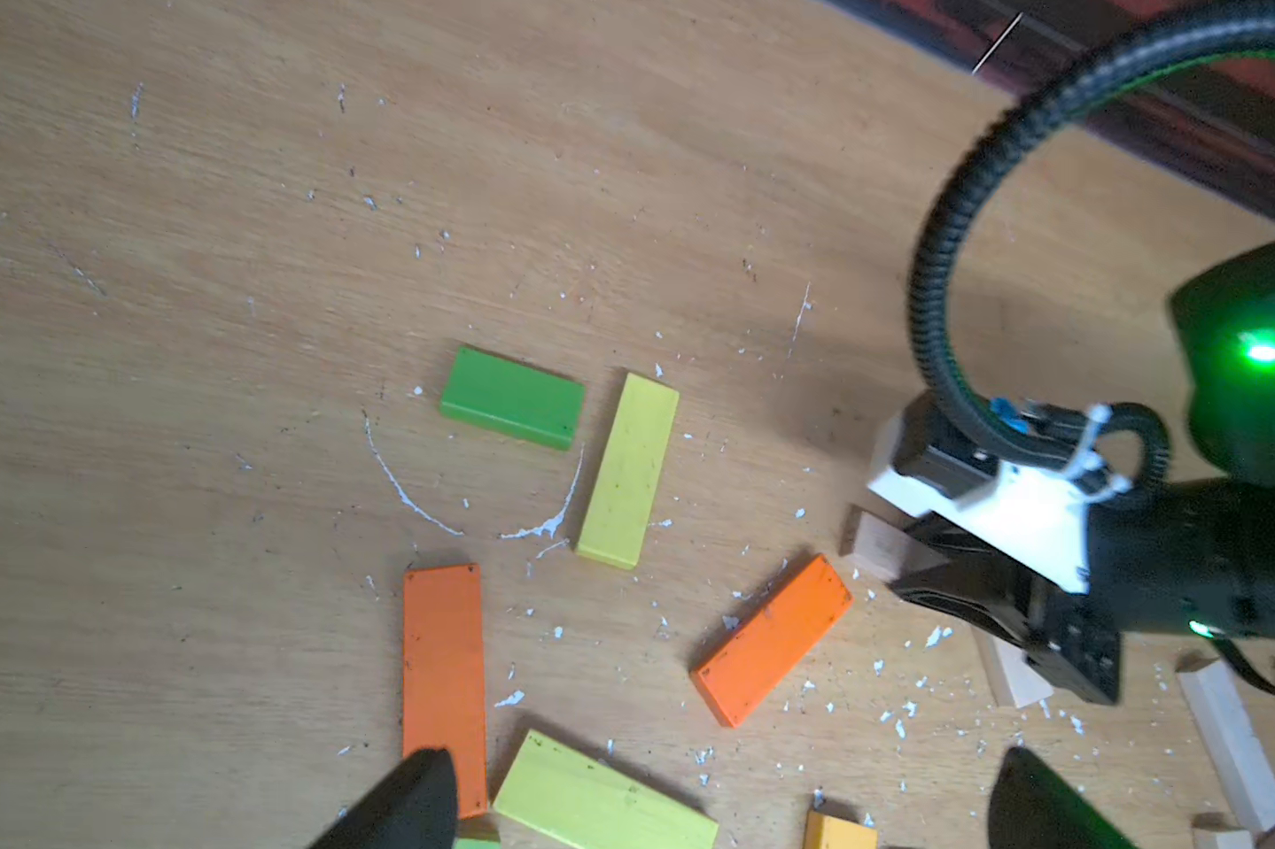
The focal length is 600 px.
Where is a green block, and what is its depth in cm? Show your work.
Location: (502, 397)
Opposite edges: (448, 378), (578, 421)
Size in pixels = sqrt((578 - 448)^2 + (421 - 378)^2) = 137 px
Actual size ≈ 6.0 cm
Distance from the camera = focal length * actual size / size in pixels = 600 * 6.0 / 137 = 26.3 cm
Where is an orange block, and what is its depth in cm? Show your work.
Location: (786, 629)
Opposite edges: (709, 704), (840, 581)
Size in pixels = sqrt((840 - 709)^2 + (704 - 581)^2) = 180 px
Actual size ≈ 8.7 cm
Distance from the camera = focal length * actual size / size in pixels = 600 * 8.7 / 180 = 29.0 cm
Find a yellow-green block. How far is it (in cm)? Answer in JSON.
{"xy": [567, 795], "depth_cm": 23.3}
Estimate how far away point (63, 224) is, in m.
0.247
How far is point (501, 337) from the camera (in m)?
0.299
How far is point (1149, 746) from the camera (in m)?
0.358
